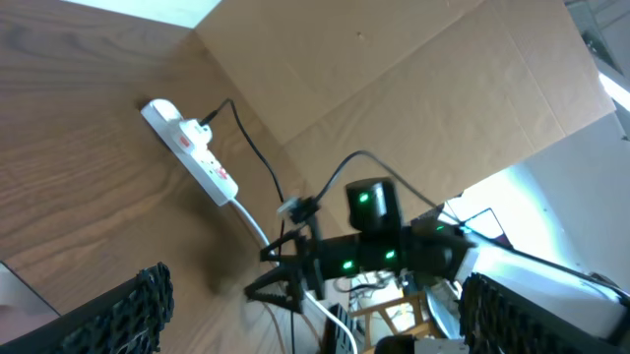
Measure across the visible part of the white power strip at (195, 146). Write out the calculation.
Real size: about 20.6 cm
Endpoints: (156, 99), (235, 193)
Size in the image = sqrt((235 - 156)^2 + (193 - 99)^2) = 123 px
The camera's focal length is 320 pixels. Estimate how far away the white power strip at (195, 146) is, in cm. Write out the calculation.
Distance from the camera = focal length * real size / size in the image = 320 * 20.6 / 123 = 53.6 cm
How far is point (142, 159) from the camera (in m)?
0.467
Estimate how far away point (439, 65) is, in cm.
82.7
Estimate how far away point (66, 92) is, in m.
0.418
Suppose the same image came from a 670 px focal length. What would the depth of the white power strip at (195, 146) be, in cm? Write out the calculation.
Distance from the camera = focal length * real size / size in the image = 670 * 20.6 / 123 = 112.2 cm
